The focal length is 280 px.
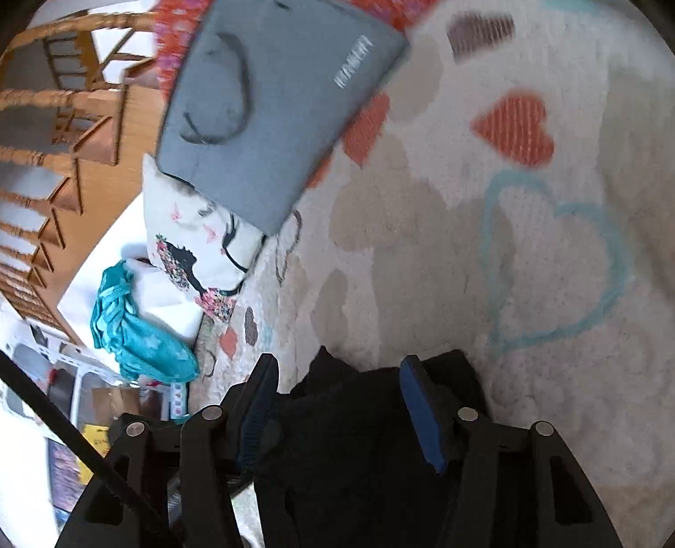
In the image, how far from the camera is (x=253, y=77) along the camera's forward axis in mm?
290

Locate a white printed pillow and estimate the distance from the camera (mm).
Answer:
(199, 244), 506 mm

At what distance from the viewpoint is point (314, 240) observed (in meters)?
0.316

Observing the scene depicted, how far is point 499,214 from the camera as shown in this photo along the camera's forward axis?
0.129m

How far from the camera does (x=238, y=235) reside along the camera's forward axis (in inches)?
19.17

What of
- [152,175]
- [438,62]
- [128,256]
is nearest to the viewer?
[438,62]

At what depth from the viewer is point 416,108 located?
203 millimetres

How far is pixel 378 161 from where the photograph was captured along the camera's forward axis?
0.237m

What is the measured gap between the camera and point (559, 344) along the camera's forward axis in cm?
8.7

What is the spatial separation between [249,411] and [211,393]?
696 mm

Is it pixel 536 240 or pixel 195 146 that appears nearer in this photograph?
pixel 536 240

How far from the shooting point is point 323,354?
212 millimetres

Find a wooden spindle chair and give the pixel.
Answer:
(65, 125)

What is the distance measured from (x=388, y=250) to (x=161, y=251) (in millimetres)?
592

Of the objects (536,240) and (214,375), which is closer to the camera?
(536,240)

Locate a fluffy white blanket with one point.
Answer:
(542, 382)

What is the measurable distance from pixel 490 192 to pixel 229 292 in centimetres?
56.0

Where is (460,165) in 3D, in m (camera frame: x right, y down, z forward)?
(0.080, -0.071, 0.157)

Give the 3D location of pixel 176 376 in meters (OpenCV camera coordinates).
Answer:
(-0.538, 0.333, 0.752)

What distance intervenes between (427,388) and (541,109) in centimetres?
16.6
